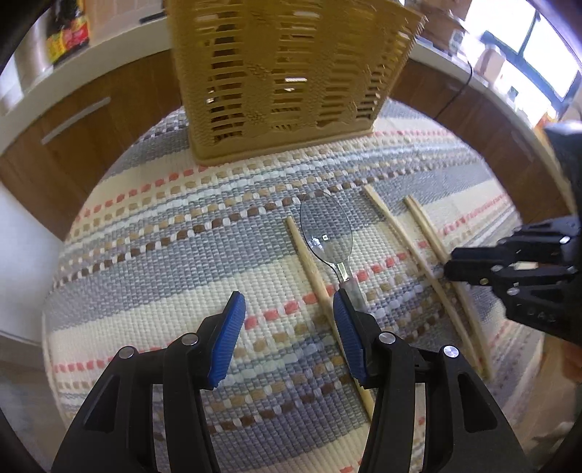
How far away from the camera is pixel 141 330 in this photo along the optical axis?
0.109 m

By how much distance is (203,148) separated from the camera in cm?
15.1

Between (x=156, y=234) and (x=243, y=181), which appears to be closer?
(x=156, y=234)

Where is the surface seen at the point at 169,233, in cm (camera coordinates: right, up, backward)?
(-8.3, 0.6, -13.8)

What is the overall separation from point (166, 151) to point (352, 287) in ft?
0.627

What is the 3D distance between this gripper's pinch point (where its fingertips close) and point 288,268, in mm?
20

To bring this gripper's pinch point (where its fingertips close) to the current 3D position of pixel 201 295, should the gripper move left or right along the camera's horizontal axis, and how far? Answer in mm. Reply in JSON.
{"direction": "left", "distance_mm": 53}

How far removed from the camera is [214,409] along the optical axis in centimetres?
9.7

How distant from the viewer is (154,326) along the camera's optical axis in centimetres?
11.2

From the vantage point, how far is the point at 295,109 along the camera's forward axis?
0.146 metres

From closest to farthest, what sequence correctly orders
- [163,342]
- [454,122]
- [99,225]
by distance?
[163,342]
[99,225]
[454,122]

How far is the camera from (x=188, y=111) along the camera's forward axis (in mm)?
119

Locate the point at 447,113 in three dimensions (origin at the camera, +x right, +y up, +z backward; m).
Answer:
(0.565, 0.462, -0.556)

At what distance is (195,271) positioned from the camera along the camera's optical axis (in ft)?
0.428

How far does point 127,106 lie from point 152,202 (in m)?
0.222

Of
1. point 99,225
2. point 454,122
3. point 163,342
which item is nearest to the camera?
point 163,342

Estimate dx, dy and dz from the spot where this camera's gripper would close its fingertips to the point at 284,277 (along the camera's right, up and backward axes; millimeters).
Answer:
(-3, 13, -6)

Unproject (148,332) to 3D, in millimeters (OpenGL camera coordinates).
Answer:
(-88, -56, -110)

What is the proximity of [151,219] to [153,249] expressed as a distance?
0.024 m

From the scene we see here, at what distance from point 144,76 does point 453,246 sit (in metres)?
0.413

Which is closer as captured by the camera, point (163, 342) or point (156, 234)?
point (163, 342)

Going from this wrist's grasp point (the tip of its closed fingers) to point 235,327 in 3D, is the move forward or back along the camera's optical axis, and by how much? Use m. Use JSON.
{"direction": "back", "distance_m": 0.030}

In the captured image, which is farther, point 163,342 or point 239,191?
point 239,191

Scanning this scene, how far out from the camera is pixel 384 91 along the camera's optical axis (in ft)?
0.513

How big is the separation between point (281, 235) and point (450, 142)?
0.291 metres

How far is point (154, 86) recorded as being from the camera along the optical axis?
21.4 cm

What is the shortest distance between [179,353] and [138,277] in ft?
0.280
